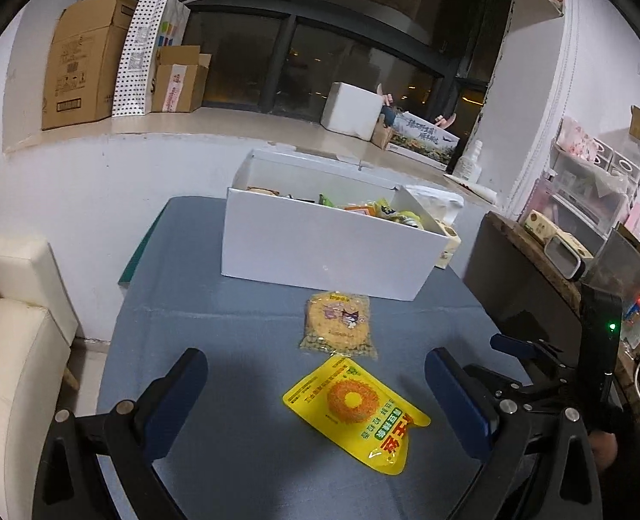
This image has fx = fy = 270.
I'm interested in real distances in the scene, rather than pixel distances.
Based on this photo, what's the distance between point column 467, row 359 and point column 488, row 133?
84.0 centimetres

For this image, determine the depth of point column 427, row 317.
37.1 centimetres

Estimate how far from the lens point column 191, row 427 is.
16.6 centimetres

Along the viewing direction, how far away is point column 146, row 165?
40.9 centimetres

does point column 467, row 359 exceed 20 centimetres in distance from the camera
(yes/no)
Yes

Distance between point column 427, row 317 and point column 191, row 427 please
34.2 centimetres

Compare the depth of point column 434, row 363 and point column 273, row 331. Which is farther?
Point column 273, row 331

